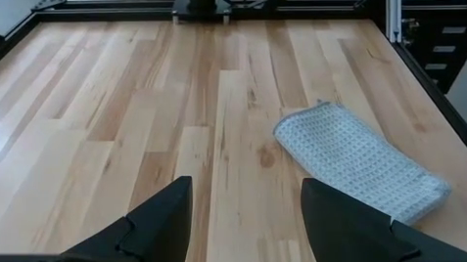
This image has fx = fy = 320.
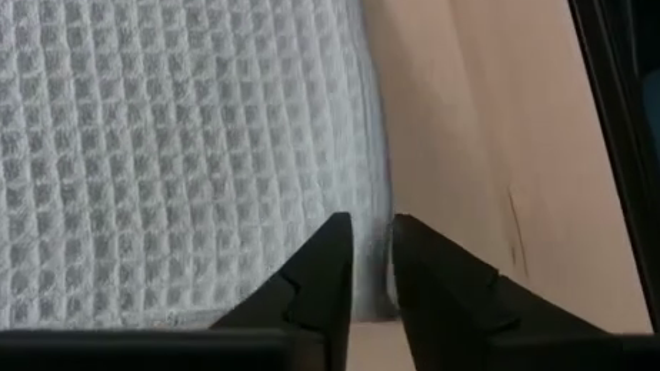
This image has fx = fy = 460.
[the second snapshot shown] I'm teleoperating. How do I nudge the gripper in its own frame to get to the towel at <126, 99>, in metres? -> left: 0.068 m; up: 0.027 m; forward: 0.032 m
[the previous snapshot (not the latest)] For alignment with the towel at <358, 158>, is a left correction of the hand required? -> no
